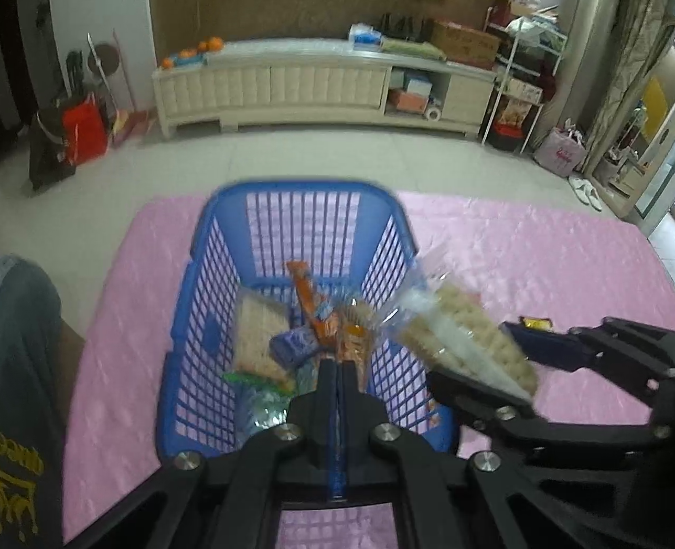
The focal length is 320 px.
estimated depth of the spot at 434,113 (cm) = 146.6
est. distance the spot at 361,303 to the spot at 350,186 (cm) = 10.7
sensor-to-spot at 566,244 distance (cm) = 46.3
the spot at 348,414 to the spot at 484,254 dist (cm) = 39.8
